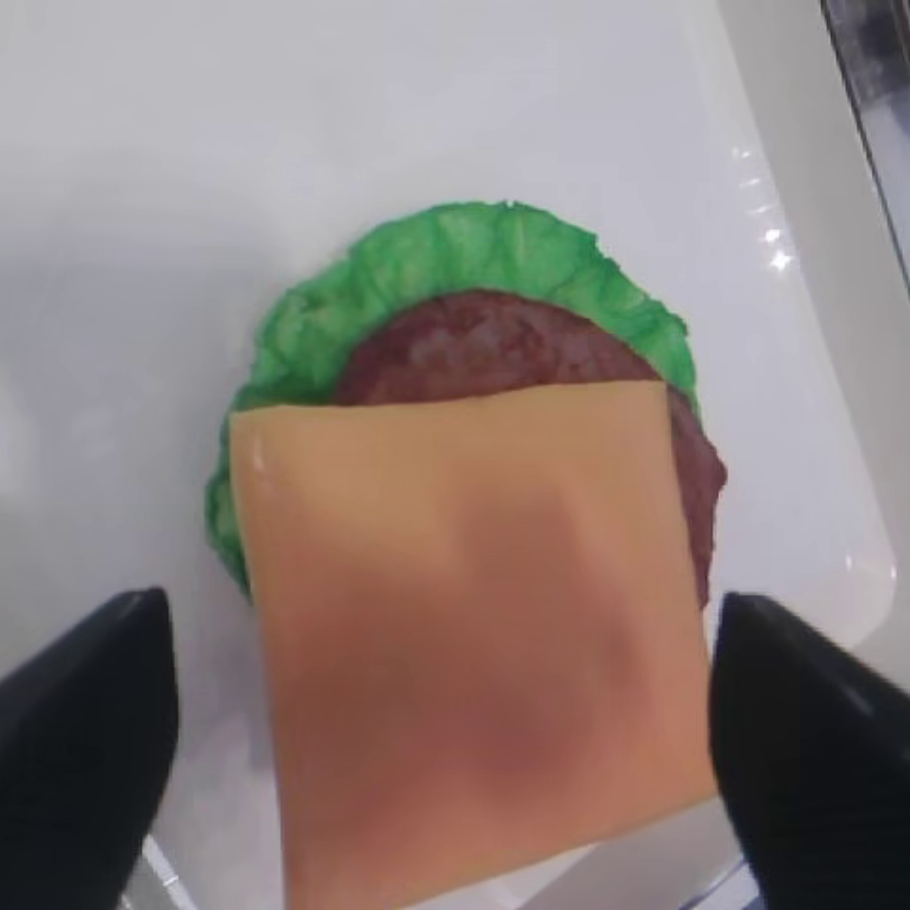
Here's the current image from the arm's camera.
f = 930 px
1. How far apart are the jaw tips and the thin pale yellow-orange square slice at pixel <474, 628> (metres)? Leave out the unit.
0.022
